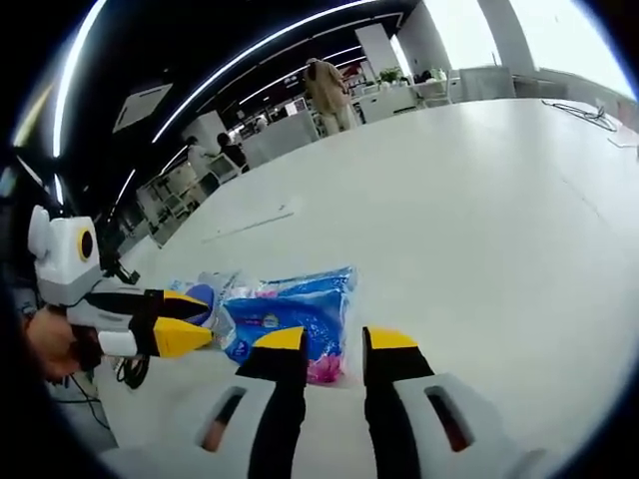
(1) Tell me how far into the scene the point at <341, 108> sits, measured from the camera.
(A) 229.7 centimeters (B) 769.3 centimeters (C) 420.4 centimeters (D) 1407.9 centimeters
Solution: A
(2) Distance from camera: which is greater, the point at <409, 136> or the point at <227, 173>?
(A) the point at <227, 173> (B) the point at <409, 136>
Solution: A
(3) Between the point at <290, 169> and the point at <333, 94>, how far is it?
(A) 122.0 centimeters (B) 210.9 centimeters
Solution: B
